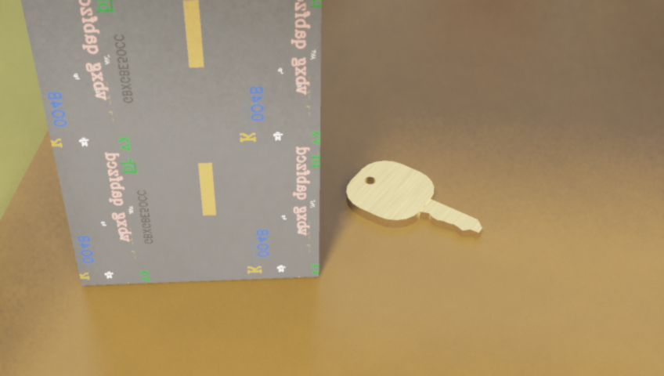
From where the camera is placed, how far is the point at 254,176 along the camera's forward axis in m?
0.297

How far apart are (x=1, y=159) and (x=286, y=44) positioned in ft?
0.532

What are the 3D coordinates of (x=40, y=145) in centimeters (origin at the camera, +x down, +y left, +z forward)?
(-1.5, 10.5, 37.4)

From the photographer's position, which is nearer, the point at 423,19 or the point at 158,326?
the point at 158,326

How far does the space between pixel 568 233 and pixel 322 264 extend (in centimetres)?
8.3

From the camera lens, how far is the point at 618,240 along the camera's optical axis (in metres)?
0.342

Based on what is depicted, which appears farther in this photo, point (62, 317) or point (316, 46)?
point (62, 317)

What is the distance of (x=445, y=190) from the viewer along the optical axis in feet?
1.178

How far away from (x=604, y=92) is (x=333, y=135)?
0.108 metres

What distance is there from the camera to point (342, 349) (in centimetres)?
30.6

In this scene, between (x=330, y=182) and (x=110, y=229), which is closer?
(x=110, y=229)

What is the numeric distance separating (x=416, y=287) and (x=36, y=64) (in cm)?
13.3

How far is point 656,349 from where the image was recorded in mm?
308

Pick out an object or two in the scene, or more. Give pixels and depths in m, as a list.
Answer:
- key [402, 199]: 0.350 m

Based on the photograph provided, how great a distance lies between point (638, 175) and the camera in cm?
36.7

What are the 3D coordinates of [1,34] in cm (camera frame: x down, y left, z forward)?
(-6.5, 14.1, 44.4)

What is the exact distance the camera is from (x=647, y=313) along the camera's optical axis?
31.9cm

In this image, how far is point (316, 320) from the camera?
0.315 meters
